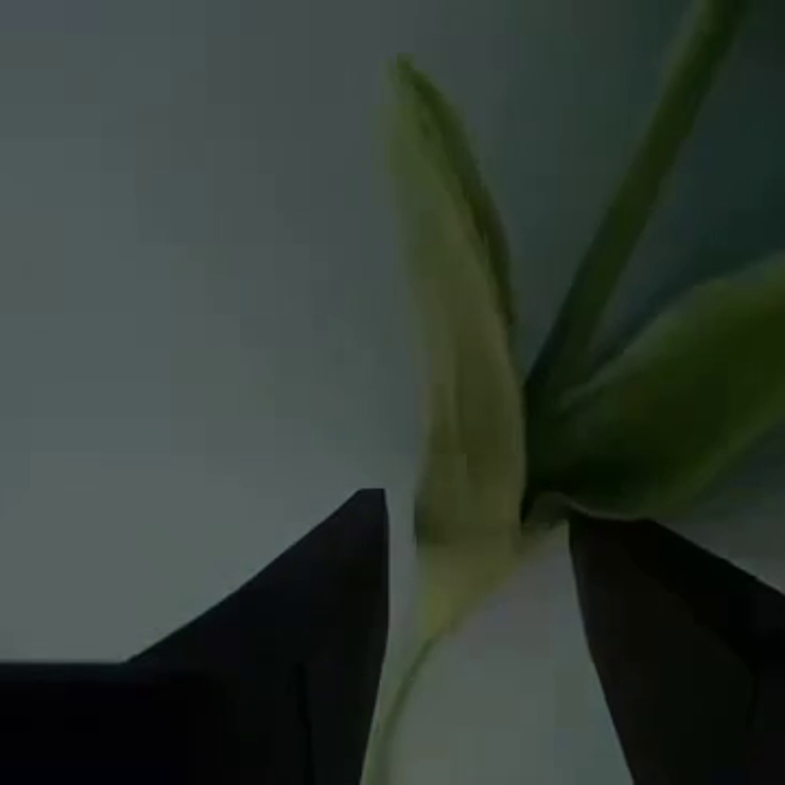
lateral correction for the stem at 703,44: Right: 0.8in.
